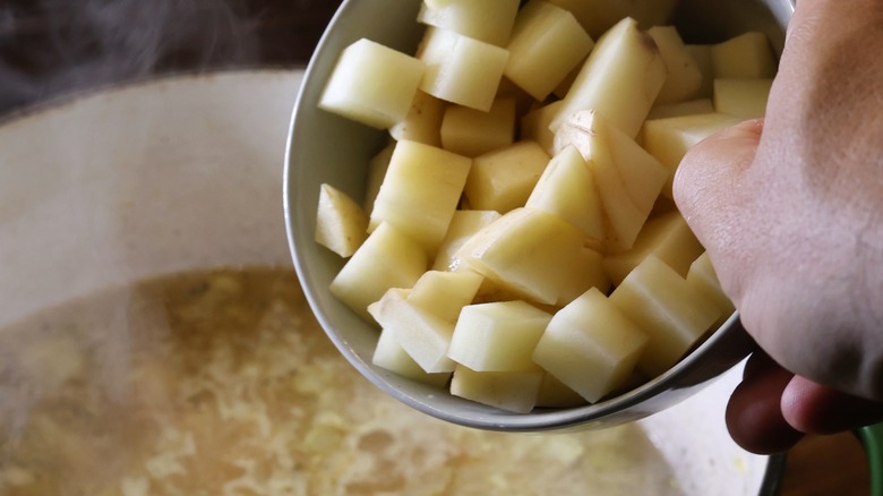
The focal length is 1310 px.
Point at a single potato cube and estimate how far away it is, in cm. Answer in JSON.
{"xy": [616, 174], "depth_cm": 31.4}
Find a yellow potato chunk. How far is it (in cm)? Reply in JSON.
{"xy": [663, 313], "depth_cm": 30.4}
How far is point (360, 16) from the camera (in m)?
0.36
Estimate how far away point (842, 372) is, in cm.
24.3
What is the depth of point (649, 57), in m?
0.33
